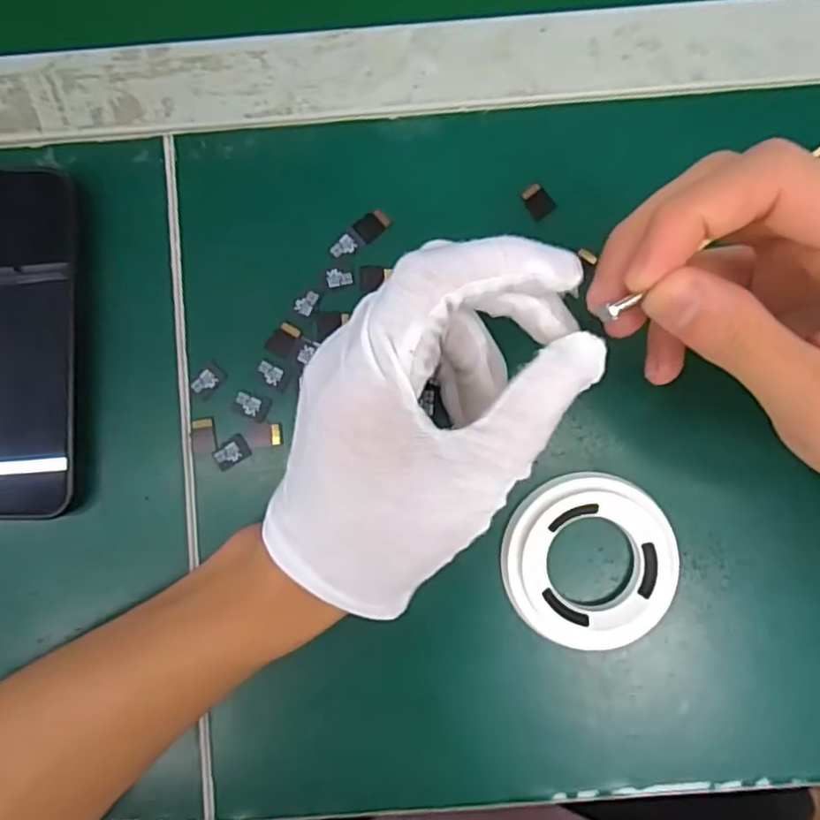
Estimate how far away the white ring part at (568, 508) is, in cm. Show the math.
Edge pixels: (500, 561), (680, 561)
Real size: about 7.5 cm
Size in the image = 680 - 500 = 180 px
Focal length: about 650 px
Depth = focal length * real size / size in the image = 650 * 7.5 / 180 = 27.1 cm
